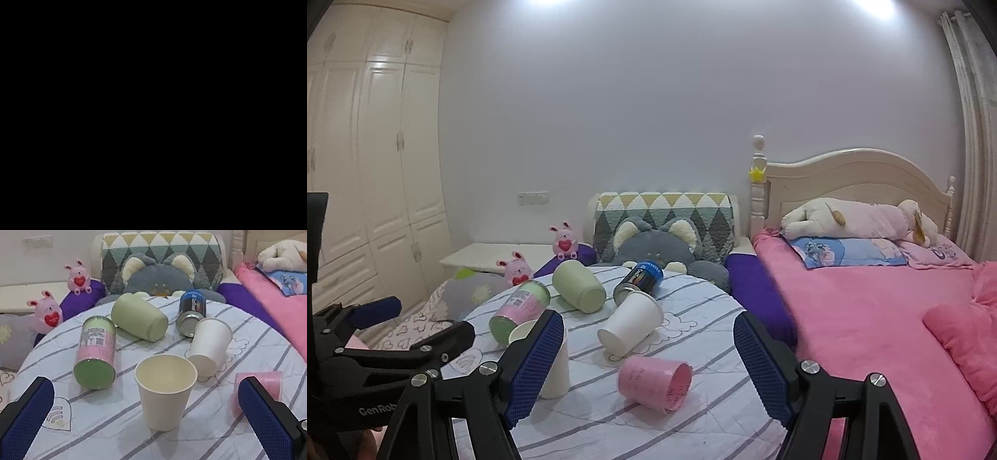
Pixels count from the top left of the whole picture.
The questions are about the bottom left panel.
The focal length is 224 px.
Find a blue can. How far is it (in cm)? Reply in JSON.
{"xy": [190, 311], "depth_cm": 42.6}
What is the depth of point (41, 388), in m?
0.094
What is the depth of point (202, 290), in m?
1.027
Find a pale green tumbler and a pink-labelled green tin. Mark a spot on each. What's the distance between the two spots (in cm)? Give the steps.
Pale green tumbler: at (140, 319), depth ≈ 42.6 cm
Pink-labelled green tin: at (96, 357), depth ≈ 30.6 cm
Gap across the image ≈ 7.8 cm
Depth gap = 42.6 − 30.6 = 12.0 cm
Straight-line distance = √(gap across the image² + depth gap²) = √(7.8² + 12.0²) = 14.3 cm
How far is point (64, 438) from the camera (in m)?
0.246
